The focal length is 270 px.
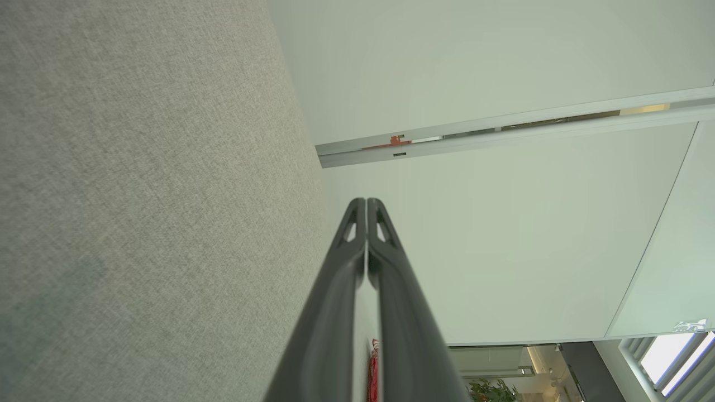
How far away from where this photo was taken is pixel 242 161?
0.763ft

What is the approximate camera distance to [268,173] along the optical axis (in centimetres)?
27.1

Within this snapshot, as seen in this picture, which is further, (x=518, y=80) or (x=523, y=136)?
(x=523, y=136)

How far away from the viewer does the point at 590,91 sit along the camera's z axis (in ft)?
1.93

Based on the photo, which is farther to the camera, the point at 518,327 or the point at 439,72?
the point at 518,327

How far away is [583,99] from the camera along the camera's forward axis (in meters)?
0.60

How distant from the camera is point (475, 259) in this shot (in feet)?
2.94

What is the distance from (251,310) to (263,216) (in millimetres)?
81

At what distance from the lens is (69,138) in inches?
4.55

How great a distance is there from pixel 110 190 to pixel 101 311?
0.06 metres

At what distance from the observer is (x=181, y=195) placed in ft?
0.56

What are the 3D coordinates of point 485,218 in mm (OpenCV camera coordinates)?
(385, 80, 811)

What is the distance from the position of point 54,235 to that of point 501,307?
119.9cm

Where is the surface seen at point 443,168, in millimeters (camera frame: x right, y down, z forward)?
(237, -66, 745)

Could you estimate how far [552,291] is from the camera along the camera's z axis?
0.93 metres

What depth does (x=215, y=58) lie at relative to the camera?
0.701ft

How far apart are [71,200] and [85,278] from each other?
1.43 inches

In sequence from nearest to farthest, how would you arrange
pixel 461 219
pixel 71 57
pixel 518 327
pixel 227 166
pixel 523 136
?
pixel 71 57, pixel 227 166, pixel 523 136, pixel 461 219, pixel 518 327

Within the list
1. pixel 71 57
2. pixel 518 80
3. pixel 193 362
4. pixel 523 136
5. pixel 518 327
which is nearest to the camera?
pixel 71 57

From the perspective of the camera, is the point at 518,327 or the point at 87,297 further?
the point at 518,327

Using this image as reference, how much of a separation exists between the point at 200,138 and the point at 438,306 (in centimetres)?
107.3

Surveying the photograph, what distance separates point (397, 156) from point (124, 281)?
0.67 meters

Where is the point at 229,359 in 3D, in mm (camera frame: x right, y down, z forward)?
(-93, 124, 195)
